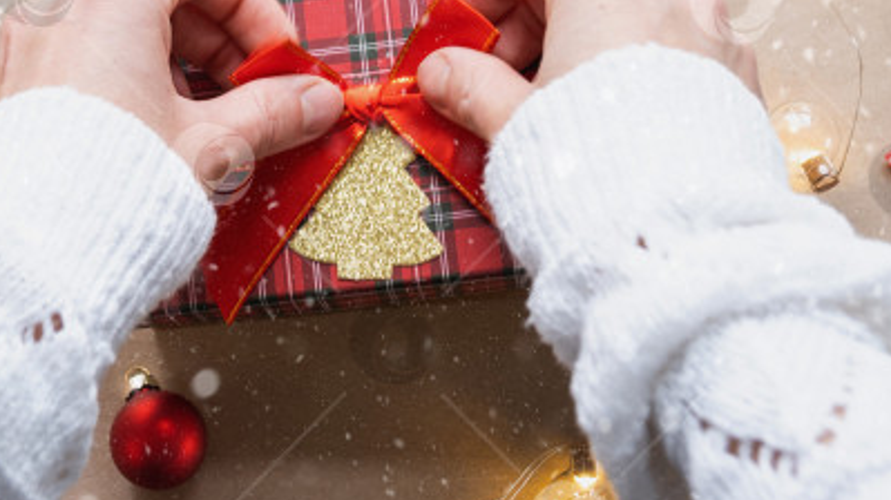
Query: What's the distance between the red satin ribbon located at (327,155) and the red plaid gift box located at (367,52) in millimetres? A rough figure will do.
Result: 38 mm.
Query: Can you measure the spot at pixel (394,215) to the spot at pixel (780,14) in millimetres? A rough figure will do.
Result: 155 mm.
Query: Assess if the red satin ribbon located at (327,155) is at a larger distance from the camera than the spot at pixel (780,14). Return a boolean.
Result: False
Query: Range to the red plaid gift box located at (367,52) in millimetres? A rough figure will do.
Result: 493 mm.
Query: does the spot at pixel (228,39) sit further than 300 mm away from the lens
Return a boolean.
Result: True
